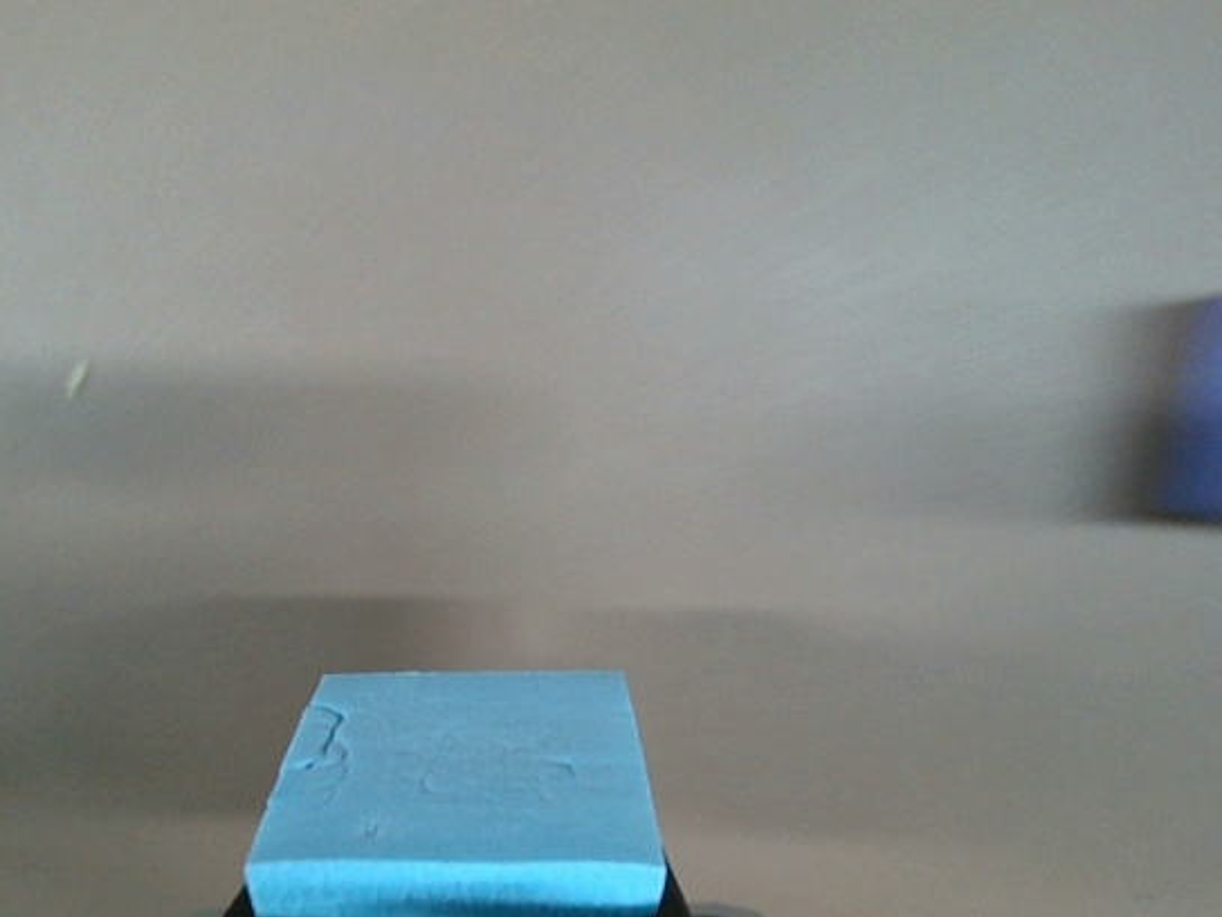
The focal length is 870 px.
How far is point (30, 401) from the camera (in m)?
0.246
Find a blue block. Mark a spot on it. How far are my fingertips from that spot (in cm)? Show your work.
Where the fingertips would meet: pixel (469, 859), depth ≈ 16.4 cm
Blue block: pixel (459, 864), depth ≈ 12.0 cm
Forward = object depth - fingertip depth = 12.0 - 16.4 = -4.4 cm
Right of the fingertips ≈ 0.1 cm
Down from the fingertips ≈ -1.5 cm
Straight-line distance = √(forward² + right² + down²) = √((-4.4)² + 0.1² + (-1.5)²) = 4.6 cm
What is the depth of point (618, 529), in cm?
25.6
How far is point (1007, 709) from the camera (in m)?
0.269
